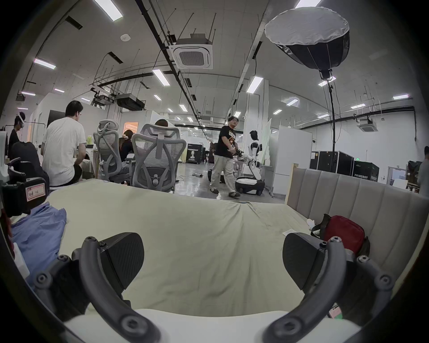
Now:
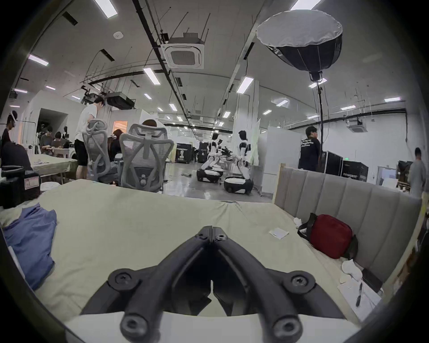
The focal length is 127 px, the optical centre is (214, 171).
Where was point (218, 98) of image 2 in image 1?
[228, 98]
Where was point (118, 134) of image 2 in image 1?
[129, 134]
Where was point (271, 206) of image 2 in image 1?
[284, 207]
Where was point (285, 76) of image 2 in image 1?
[294, 75]
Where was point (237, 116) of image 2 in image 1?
[248, 116]
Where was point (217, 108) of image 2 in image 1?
[227, 108]
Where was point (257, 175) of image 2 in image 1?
[268, 175]
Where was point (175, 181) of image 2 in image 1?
[186, 181]
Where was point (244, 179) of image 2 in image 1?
[255, 180]
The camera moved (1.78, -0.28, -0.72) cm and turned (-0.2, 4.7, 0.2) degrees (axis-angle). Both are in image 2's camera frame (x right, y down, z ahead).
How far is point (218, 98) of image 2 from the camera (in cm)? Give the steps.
In image 1: (228, 98)
Lens distortion: too large to triangulate
Estimated depth ≈ 658.0 cm
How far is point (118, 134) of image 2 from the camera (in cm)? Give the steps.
In image 1: (129, 134)
Lens distortion: too large to triangulate
Estimated depth ≈ 148.2 cm
